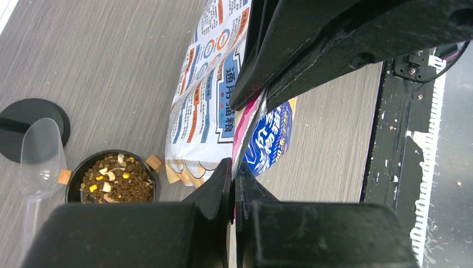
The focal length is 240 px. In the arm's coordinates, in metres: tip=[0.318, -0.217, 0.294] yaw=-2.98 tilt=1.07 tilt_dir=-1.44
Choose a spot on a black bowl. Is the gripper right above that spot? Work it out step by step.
Black bowl: pixel (73, 189)
Going straight down, the gripper lands at: (223, 175)
Gap right in the picture ~ -0.225 m
Gap up in the picture ~ -0.023 m
Picture right, in the arm's axes = (cos(yaw), sin(yaw)) = (cos(-2.98), sin(-2.98)) = (-0.987, -0.161)
Picture up, in the arm's axes = (-sin(yaw), cos(yaw)) = (0.161, -0.987)
Move = gap right * picture right + gap up * picture up = -0.225 * (-0.987, -0.161) + (-0.023) * (0.161, -0.987) = (0.218, 0.059) m
New position = tip + move = (0.318, -0.217) + (0.218, 0.059) = (0.536, -0.158) m
Length of the move = sqrt(0.218**2 + 0.059**2) = 0.226 m
Lined up (within 0.02 m)? 0.226 >= 0.02, so no
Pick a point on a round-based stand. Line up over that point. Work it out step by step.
Round-based stand: pixel (28, 110)
Going straight down, the gripper lands at: (223, 175)
Gap right in the picture ~ -0.322 m
Gap up in the picture ~ 0.104 m
Picture right, in the arm's axes = (cos(yaw), sin(yaw)) = (cos(-2.98), sin(-2.98)) = (-0.987, -0.161)
Picture up, in the arm's axes = (-sin(yaw), cos(yaw)) = (0.161, -0.987)
Move = gap right * picture right + gap up * picture up = -0.322 * (-0.987, -0.161) + 0.104 * (0.161, -0.987) = (0.335, -0.051) m
New position = tip + move = (0.318, -0.217) + (0.335, -0.051) = (0.653, -0.268) m
Length of the move = sqrt(0.335**2 + (-0.051)**2) = 0.339 m
Lined up already (within 0.02 m)? 0.339 >= 0.02, so no
